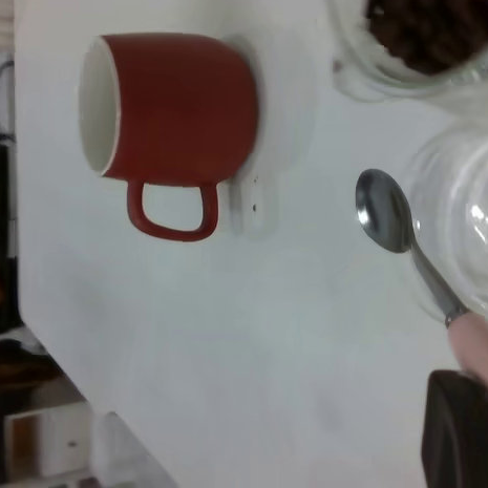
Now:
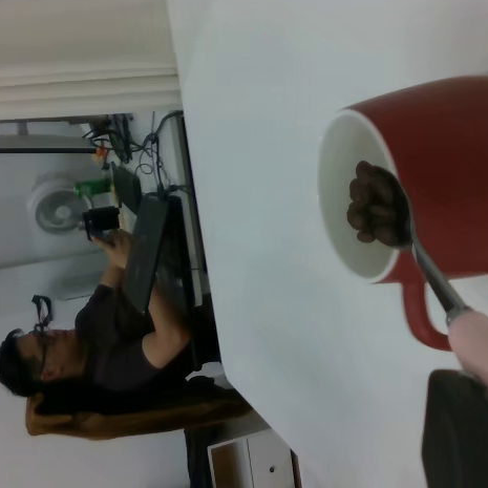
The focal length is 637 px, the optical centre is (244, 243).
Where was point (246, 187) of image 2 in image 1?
[58, 128]
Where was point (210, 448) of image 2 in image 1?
[10, 418]
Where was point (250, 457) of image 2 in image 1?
[51, 430]
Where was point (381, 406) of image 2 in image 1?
[135, 318]
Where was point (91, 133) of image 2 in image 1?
out of view
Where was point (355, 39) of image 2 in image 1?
[148, 2]
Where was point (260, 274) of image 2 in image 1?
[61, 211]
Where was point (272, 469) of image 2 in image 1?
[72, 444]
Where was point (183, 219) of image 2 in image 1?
[7, 169]
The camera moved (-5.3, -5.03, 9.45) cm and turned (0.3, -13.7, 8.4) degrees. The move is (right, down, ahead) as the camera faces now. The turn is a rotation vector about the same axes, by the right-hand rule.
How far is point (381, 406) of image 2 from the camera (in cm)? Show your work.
Match in image 1: (135, 318)
Lens distortion: small
With the camera's turn undone = (135, 318) rotated by (-0.3, 13.7, -8.4) degrees = (300, 324)
Shift in y = 324 - 406 = -82 px
Pixels from centre = 324 - 243 = 81 px
Depth = (focal length · move down - pixels from centre · move ahead) / shift = (637 · (-5.03) - 81 · 9.45) / (-82) = (-3204.11 - 765.45) / (-82) = -3969.56 / (-82) = 48.4 cm
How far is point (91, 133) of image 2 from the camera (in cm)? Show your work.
Match in image 1: out of view, so can't triangulate
Estimated depth ≈ 220.0 cm
